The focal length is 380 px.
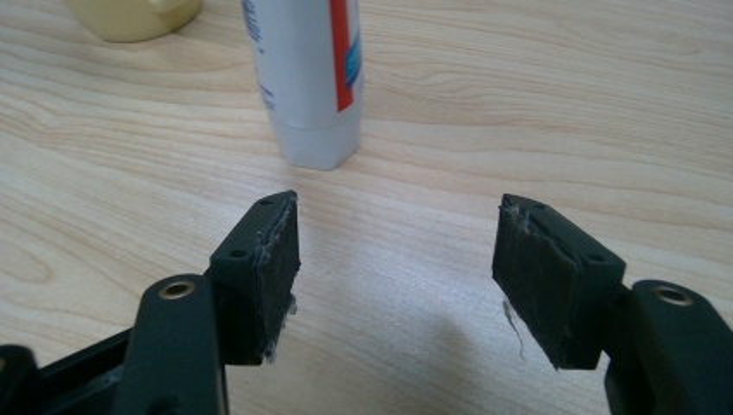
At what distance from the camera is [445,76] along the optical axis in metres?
0.195

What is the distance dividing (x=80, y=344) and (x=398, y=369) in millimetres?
101

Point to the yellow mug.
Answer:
[133,16]

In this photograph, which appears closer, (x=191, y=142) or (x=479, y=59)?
(x=191, y=142)

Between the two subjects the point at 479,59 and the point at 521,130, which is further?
the point at 479,59

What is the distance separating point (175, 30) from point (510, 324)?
0.230 metres

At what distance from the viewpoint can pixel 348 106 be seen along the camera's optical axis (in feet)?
0.440

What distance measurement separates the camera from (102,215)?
0.146 meters

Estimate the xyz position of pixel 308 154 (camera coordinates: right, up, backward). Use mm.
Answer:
(-23, 21, -151)

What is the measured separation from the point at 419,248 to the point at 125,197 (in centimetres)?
11.9

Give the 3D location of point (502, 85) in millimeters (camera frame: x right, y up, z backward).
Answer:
(70, 62, -192)

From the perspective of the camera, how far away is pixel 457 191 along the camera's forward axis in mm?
154

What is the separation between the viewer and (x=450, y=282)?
0.132m

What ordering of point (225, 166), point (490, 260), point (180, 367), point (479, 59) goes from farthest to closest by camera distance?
1. point (479, 59)
2. point (225, 166)
3. point (490, 260)
4. point (180, 367)

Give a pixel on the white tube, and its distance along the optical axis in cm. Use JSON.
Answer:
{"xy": [306, 82], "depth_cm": 11.9}

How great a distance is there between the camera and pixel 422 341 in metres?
0.121

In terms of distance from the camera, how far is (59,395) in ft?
0.195

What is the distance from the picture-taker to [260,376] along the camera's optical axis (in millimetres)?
115

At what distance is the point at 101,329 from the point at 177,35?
0.550 ft
